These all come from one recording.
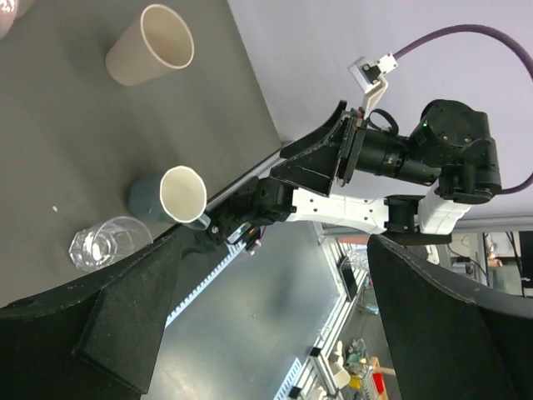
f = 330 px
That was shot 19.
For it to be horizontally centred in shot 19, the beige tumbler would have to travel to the right.
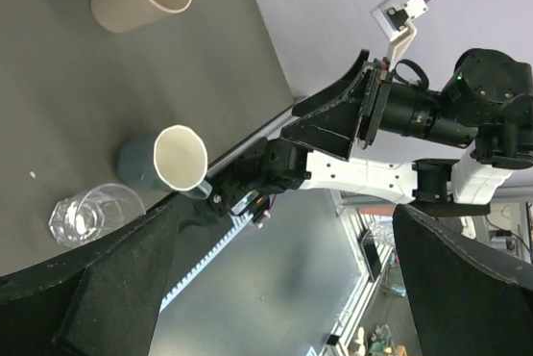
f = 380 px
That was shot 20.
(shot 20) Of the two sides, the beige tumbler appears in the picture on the left.
